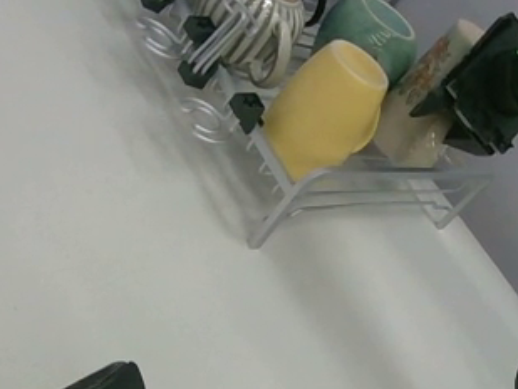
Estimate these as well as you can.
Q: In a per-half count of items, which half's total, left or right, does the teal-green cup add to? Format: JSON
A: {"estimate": "right"}
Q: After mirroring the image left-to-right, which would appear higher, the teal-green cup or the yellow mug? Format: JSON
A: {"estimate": "the teal-green cup"}
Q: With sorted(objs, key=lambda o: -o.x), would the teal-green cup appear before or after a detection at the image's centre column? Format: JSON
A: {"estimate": "before"}
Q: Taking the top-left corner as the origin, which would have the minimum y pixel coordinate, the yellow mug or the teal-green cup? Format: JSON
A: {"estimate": "the teal-green cup"}
